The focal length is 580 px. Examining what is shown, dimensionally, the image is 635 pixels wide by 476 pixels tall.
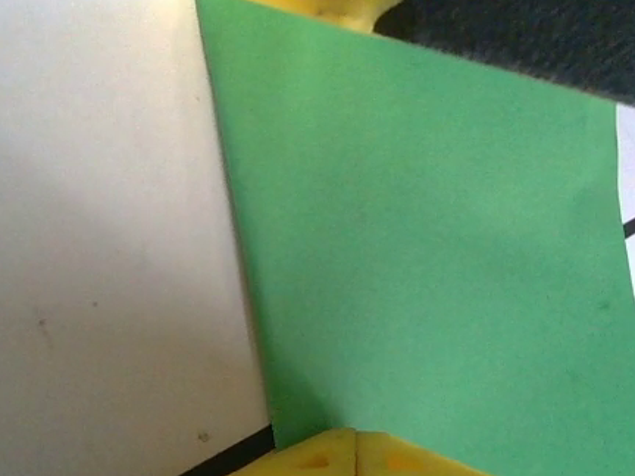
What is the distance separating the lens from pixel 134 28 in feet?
0.232

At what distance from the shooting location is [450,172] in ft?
0.334

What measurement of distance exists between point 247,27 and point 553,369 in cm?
9.6

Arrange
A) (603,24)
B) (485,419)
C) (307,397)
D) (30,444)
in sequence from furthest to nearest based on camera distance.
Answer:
(485,419), (307,397), (30,444), (603,24)

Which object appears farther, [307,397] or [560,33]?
[307,397]

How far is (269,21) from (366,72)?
18mm

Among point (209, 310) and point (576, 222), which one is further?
point (576, 222)

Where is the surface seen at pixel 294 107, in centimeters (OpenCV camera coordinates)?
(-0.3, -1.8, 8.3)

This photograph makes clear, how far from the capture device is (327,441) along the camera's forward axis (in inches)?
3.34

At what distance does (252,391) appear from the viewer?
0.274 ft

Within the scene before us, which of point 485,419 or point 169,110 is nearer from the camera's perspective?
point 169,110

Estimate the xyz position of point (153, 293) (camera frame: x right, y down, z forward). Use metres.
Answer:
(-0.021, 0.007, 0.074)

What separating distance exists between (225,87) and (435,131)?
0.128 ft

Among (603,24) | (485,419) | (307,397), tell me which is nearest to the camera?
(603,24)

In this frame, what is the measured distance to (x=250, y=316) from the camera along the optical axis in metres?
0.083

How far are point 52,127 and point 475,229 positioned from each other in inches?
2.86

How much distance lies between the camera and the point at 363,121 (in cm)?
9.0

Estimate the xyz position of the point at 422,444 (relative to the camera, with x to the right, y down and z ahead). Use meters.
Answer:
(0.019, 0.038, 0.104)

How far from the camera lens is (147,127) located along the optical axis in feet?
0.238

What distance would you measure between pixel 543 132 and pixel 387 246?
4.7 centimetres

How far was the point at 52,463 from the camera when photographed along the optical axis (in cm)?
6.9

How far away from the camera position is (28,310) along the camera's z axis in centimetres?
6.6

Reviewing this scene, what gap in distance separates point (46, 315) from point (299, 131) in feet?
0.134
